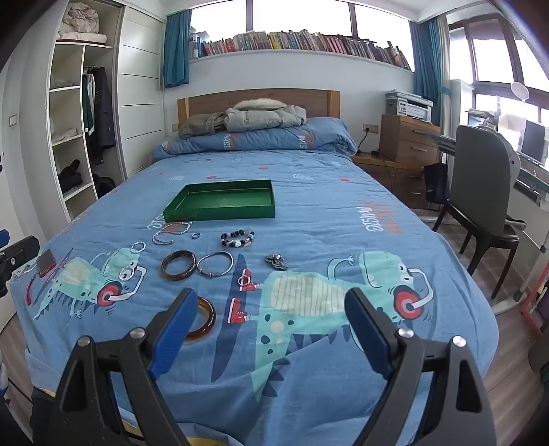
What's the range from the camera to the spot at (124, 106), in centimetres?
Maybe 119.4 centimetres.

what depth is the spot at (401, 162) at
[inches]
About 60.4 inches.

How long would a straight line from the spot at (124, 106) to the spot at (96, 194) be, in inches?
Approximately 30.1 inches.

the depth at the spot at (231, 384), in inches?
The depth is 8.0 inches.

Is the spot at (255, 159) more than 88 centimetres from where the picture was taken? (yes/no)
Yes.

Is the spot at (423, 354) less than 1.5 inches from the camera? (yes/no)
No.

